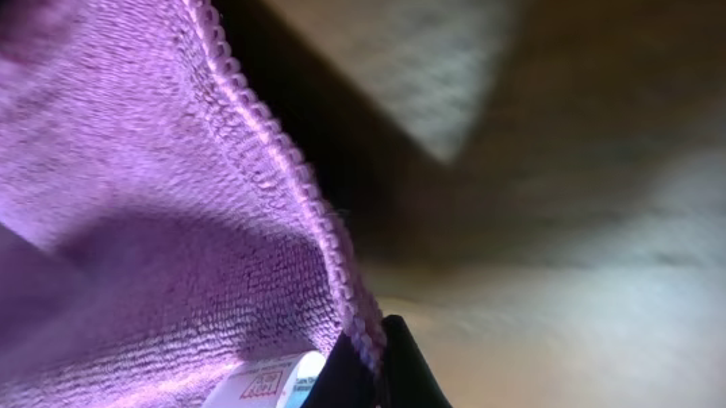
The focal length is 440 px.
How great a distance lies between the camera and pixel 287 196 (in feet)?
0.30

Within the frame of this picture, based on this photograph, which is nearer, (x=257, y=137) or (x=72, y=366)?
(x=257, y=137)

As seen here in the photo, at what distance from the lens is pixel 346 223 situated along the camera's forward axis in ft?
0.31

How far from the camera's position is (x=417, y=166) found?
7.3cm

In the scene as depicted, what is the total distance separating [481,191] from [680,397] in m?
0.06

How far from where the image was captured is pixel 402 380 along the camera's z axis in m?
0.07

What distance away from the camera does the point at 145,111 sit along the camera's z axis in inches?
3.83

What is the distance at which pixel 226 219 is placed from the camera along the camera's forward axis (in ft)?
0.36

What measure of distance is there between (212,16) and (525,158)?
5.4 centimetres

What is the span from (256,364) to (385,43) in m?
0.09

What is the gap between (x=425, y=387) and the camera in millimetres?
64

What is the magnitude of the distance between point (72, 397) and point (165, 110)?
9.9 centimetres

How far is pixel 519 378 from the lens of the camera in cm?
10.3

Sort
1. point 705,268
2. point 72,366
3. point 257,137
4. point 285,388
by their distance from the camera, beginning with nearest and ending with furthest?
point 705,268, point 257,137, point 285,388, point 72,366

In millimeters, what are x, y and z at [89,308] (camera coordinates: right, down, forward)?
(-88, 34, 142)

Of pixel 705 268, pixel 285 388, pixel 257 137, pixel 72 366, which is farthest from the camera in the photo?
pixel 72 366

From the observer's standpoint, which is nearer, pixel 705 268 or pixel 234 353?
pixel 705 268

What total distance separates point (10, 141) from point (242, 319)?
84 mm

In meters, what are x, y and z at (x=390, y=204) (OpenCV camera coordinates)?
(0.005, 0.000, 0.083)

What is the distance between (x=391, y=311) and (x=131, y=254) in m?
0.08

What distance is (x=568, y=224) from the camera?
0.218 feet

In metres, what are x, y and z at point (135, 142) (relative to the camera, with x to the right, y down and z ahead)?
(-0.055, -0.015, 0.106)
